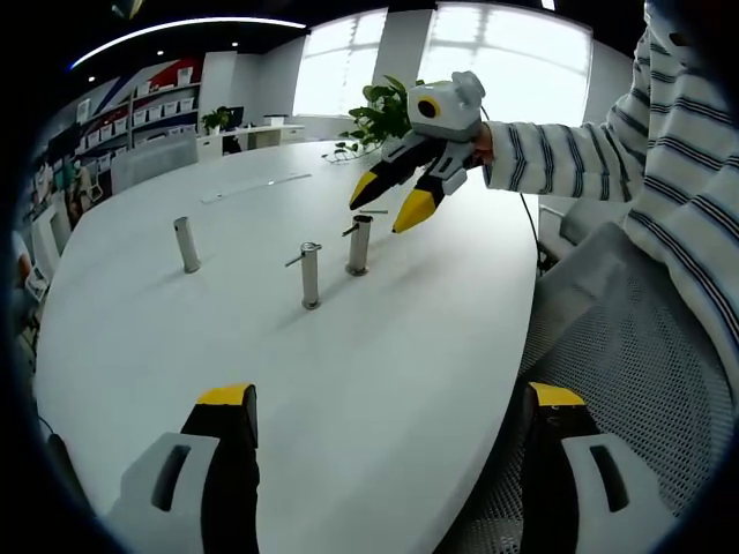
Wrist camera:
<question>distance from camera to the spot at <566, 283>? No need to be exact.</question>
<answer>approximately 0.29 m</answer>
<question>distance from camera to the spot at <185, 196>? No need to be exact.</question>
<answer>approximately 0.40 m</answer>
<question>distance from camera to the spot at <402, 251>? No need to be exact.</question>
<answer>approximately 0.33 m</answer>
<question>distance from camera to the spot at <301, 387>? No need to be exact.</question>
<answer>approximately 0.16 m</answer>
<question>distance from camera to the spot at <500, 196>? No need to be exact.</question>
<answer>approximately 0.79 m</answer>
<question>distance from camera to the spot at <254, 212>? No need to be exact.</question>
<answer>approximately 0.36 m</answer>
